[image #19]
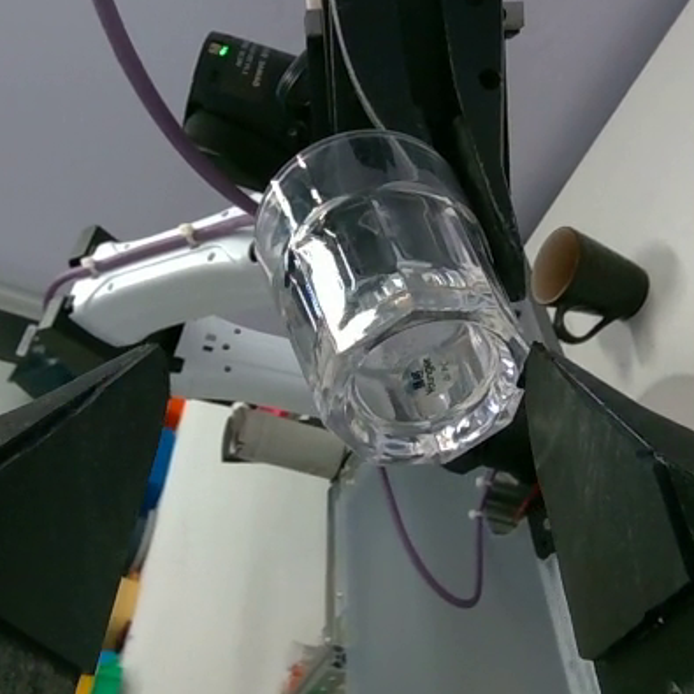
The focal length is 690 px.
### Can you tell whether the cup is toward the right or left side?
right

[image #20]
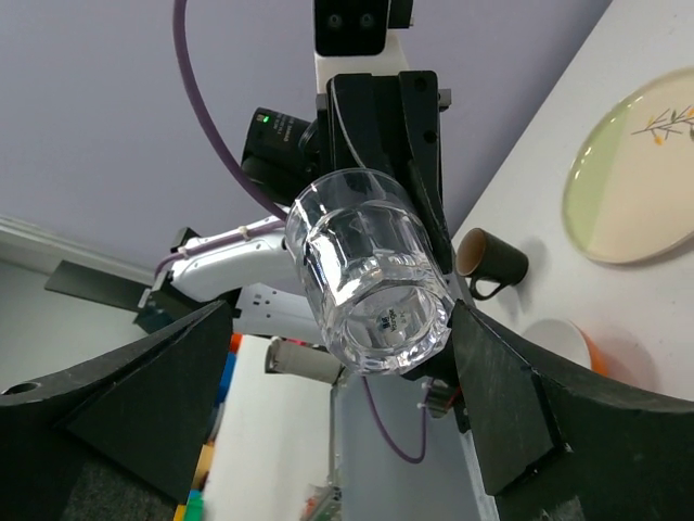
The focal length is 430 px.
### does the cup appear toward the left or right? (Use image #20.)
right

